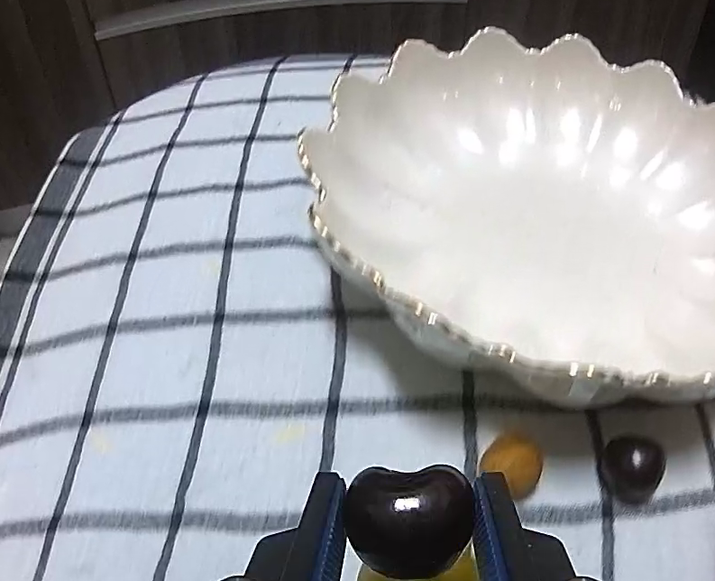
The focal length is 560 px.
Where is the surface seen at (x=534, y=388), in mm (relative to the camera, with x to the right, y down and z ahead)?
(67, 37, 200)

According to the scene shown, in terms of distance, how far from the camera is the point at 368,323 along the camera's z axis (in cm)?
27.4

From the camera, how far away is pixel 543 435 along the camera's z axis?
0.230m

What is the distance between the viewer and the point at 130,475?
223mm

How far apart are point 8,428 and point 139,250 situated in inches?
5.06

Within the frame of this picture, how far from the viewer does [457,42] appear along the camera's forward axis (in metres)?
0.824

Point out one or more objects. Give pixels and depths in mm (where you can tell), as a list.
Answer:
- checked cloth [127, 366]: 260 mm
- small brown fruit [512, 463]
- dark cherry [408, 521]: 105 mm

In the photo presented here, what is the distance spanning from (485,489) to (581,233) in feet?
0.767

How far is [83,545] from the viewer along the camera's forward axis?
0.659 ft

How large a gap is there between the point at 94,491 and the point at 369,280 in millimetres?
155

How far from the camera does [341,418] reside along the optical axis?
0.241 m

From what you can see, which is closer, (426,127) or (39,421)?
(39,421)

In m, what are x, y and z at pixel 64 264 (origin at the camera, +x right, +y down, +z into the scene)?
(-0.181, -0.020, 0.308)

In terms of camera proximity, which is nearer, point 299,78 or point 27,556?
point 27,556

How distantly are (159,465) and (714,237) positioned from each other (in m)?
0.330

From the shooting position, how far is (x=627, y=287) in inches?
10.84

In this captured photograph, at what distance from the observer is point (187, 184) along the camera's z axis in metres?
0.350

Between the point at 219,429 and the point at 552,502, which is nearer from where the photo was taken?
the point at 552,502
